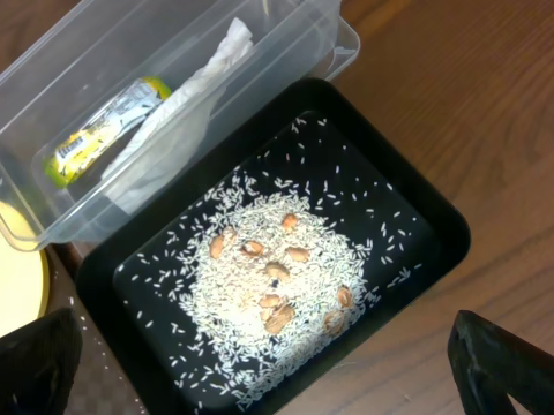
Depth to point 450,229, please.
Around 294 millimetres.
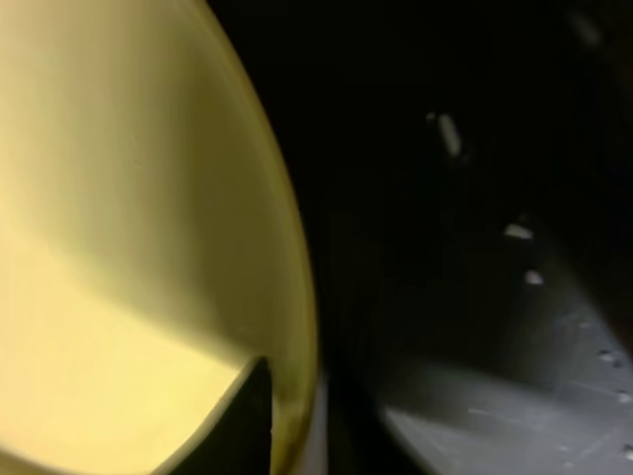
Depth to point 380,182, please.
Around 81 millimetres.
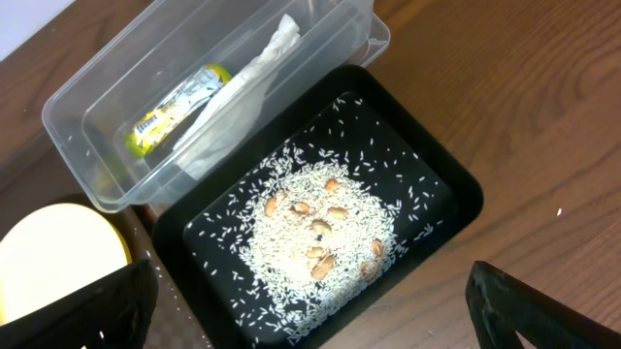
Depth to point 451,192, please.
Around 302 millimetres.
